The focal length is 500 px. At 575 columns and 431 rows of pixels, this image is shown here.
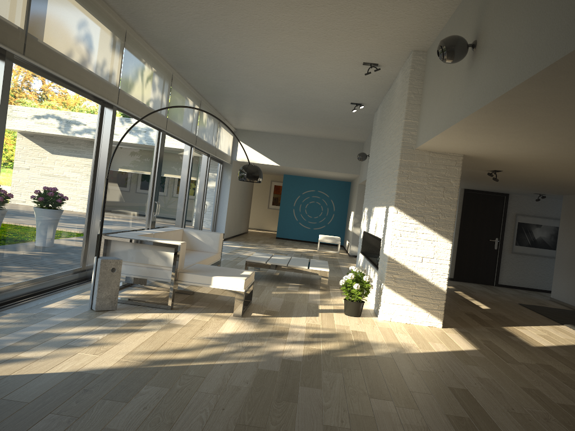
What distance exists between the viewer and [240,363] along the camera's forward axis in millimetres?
3536

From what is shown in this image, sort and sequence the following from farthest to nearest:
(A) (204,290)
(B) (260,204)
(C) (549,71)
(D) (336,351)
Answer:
(B) (260,204) > (A) (204,290) > (D) (336,351) > (C) (549,71)

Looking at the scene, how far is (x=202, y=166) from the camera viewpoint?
11019 mm

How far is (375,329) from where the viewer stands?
5095mm

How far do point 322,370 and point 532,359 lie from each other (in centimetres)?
230

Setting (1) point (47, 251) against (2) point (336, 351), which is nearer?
(2) point (336, 351)

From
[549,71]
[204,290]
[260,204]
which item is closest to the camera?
[549,71]

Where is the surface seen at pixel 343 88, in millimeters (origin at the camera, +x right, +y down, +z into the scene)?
(872, -1858, 7696)

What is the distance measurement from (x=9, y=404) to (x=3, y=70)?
2.69m

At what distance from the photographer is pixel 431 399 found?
129 inches

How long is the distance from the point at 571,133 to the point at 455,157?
1793mm

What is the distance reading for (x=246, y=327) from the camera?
4.56 metres

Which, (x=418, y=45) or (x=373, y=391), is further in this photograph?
(x=418, y=45)

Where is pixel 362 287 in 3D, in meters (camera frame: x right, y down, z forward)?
(0.85, 0.89, 5.66)

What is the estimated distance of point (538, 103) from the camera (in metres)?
3.04

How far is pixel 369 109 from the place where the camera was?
29.5 feet

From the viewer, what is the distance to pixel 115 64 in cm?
568

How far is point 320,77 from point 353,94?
3.09 ft

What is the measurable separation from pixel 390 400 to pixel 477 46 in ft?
8.30

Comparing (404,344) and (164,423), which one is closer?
(164,423)

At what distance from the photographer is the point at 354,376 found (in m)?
3.54

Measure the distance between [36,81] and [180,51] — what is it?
2575mm

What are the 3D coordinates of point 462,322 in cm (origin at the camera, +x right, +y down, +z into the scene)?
(211, 137, 601)
